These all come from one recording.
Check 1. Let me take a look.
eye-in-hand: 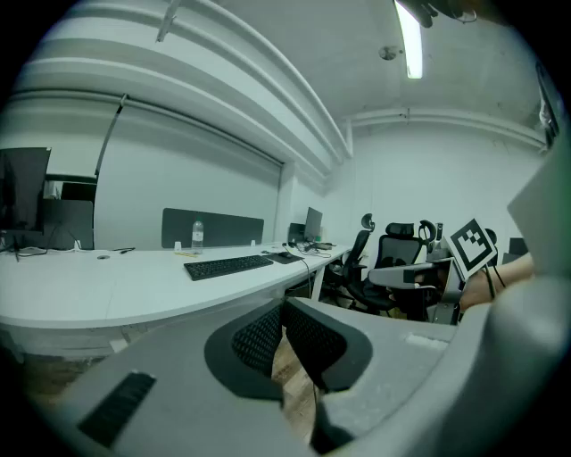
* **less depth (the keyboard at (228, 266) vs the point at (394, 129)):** the keyboard at (228, 266)
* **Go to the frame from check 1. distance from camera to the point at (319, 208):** 227 centimetres
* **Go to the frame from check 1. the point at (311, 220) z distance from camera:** 165 centimetres
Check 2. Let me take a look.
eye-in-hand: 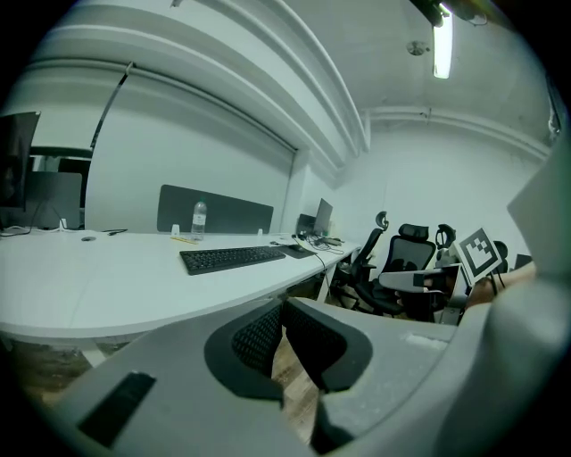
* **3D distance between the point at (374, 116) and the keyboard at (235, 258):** 276 centimetres
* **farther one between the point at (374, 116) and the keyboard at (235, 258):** the point at (374, 116)
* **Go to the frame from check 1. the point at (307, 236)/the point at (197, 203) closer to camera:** the point at (197, 203)
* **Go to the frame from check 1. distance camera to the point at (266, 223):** 163 centimetres
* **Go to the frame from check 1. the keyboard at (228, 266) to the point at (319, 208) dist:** 195 centimetres
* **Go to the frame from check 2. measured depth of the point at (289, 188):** 159 centimetres
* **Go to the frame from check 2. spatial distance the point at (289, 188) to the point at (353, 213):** 120 centimetres
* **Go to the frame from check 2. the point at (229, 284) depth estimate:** 34 centimetres
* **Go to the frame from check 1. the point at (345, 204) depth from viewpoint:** 220 centimetres
